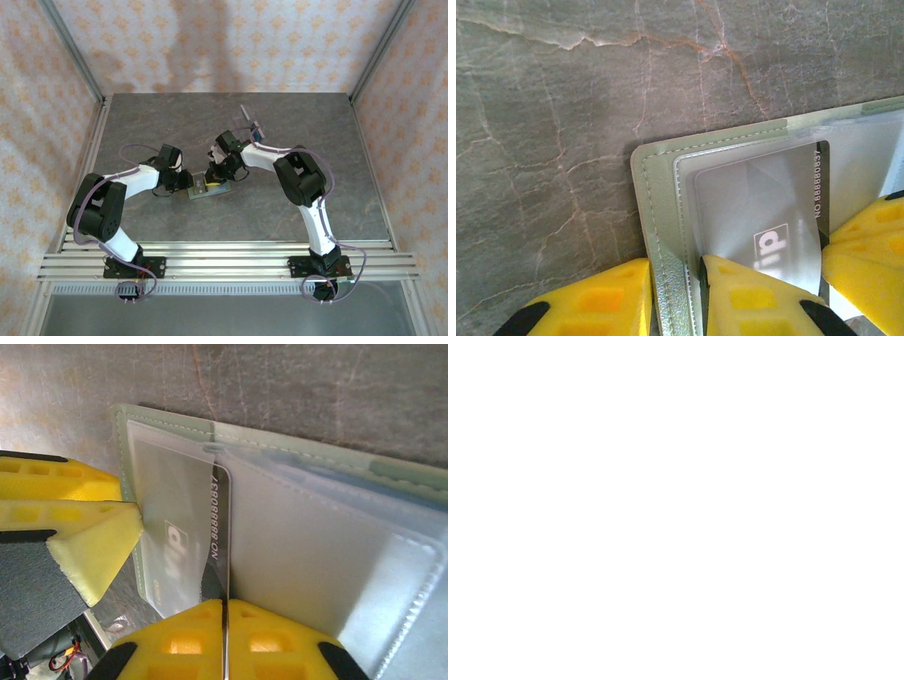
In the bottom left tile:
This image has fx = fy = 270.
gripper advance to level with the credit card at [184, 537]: 2.6 cm
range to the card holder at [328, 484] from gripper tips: 5.6 cm
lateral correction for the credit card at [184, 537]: Left
